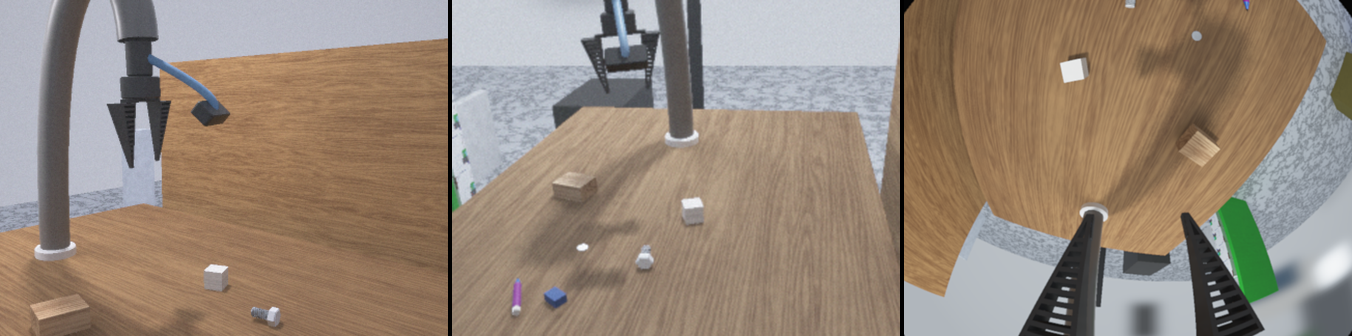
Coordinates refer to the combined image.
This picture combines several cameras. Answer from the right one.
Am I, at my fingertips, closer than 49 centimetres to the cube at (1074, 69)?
Yes
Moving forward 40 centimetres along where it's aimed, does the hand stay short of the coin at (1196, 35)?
No
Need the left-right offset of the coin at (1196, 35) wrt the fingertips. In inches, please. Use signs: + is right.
4
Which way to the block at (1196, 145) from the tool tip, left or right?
right
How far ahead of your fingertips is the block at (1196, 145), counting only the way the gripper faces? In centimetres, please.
20
